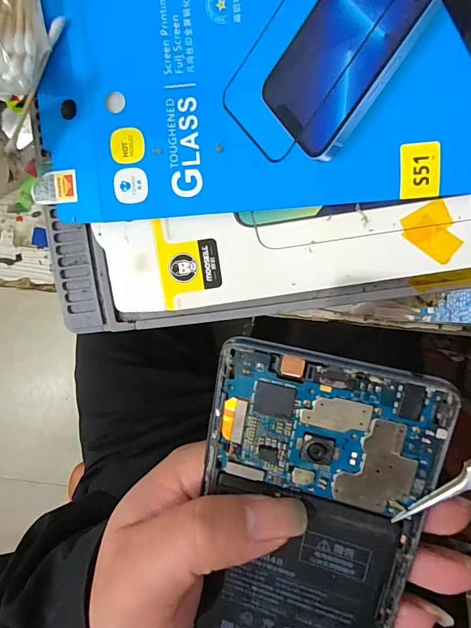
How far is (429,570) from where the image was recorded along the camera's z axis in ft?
0.44

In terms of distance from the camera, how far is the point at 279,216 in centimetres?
19.4

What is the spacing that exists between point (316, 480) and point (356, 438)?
0.02 metres

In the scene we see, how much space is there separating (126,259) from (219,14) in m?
0.13

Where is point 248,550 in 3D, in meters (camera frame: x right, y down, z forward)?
(0.004, 0.077, 0.127)

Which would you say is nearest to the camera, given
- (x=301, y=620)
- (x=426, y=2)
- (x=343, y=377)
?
(x=343, y=377)

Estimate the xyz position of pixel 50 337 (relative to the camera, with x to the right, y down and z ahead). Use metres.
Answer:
(-0.479, 0.059, 0.968)

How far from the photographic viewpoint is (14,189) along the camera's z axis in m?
0.21

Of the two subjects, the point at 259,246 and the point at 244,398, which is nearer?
the point at 244,398

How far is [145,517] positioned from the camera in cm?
14.5

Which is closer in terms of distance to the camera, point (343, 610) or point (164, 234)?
point (343, 610)

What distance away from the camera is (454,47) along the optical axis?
0.18 metres

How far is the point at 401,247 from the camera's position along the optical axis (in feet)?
0.63

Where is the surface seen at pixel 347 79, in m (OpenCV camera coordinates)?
(0.053, -0.112, 0.181)

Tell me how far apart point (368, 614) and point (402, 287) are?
0.460 feet

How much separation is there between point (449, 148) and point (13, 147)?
22.4 centimetres

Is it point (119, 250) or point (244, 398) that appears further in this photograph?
point (119, 250)

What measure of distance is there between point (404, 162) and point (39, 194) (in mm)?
185

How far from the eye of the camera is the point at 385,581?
13.9 cm

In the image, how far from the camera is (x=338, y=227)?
193 mm

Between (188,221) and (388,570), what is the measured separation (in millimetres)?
168

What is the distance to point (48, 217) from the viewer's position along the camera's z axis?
0.662ft

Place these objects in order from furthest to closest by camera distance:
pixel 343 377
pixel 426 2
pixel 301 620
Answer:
pixel 426 2 → pixel 301 620 → pixel 343 377
